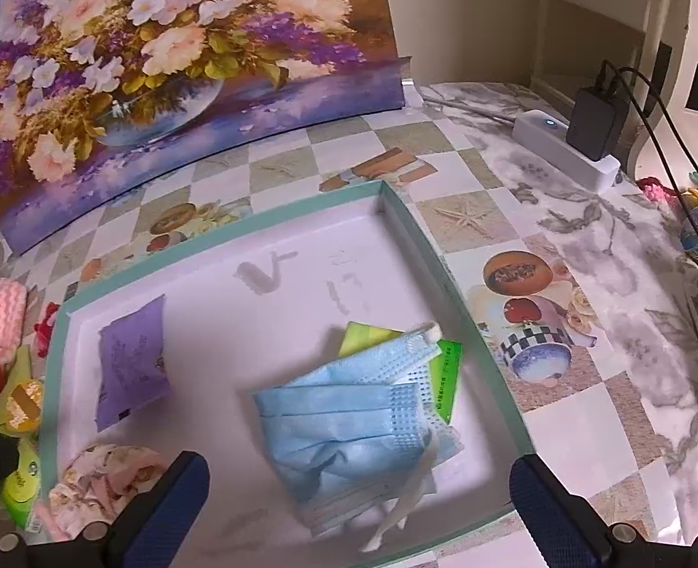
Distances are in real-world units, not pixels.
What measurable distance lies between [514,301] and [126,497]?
268 millimetres

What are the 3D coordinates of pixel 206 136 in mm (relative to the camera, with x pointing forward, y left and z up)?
(378, 165, 179)

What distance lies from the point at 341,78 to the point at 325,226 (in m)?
0.216

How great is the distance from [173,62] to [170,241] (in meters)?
0.218

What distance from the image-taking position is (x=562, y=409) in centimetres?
17.3

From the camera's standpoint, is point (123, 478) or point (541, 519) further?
point (123, 478)

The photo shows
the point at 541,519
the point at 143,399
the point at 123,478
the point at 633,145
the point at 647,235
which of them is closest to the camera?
the point at 541,519

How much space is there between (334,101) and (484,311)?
0.992 feet

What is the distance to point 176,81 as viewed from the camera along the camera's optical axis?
331mm

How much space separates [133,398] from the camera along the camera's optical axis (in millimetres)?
179

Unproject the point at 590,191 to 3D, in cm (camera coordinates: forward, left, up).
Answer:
(28.6, -23.0, 10.0)

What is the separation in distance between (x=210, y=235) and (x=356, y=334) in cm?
14.2

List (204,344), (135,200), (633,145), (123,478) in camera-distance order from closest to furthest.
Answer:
(123,478), (204,344), (633,145), (135,200)

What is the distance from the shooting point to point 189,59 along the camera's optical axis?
32.1 cm

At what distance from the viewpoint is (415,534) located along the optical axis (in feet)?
0.470

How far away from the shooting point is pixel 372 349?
0.164 m

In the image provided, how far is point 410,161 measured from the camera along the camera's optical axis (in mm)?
324

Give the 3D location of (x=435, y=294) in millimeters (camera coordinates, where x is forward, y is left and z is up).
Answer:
(221, -54, -6)

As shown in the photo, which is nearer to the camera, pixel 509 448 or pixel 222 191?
pixel 509 448

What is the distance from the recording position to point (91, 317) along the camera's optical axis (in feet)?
0.844

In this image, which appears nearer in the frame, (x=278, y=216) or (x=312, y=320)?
(x=312, y=320)

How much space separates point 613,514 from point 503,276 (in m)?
0.171

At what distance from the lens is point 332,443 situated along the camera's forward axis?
0.143 m
